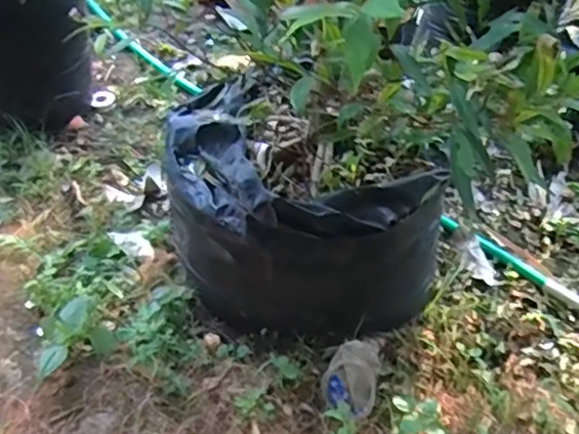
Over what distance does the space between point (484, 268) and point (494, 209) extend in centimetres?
18.7

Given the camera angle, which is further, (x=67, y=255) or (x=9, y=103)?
(x=9, y=103)

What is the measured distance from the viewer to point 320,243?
730mm

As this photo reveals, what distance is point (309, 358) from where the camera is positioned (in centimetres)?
81.8

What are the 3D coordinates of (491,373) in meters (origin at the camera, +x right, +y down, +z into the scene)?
(0.275, 0.213, 0.827)

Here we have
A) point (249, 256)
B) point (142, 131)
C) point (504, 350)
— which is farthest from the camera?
point (142, 131)

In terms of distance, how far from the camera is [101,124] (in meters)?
1.24

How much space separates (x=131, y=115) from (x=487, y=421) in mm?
917

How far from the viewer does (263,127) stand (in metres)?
0.85

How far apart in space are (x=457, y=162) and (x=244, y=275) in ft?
1.29

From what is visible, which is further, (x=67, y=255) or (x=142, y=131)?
(x=142, y=131)

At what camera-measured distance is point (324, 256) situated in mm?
742

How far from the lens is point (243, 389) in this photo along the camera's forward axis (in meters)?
0.78

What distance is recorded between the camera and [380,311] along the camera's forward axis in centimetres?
83.2

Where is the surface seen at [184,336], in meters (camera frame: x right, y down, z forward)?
(-0.142, 0.162, 0.825)

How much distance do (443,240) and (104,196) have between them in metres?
0.58

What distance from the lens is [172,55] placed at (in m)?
1.55

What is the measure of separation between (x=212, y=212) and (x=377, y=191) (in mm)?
199

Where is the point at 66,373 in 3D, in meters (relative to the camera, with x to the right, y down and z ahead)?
(-0.280, 0.196, 0.764)

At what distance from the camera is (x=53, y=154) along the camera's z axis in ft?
3.71

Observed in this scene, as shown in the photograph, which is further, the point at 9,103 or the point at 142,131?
the point at 142,131

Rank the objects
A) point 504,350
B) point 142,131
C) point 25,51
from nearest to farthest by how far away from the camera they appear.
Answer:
point 504,350, point 25,51, point 142,131

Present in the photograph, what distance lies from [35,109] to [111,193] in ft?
0.84
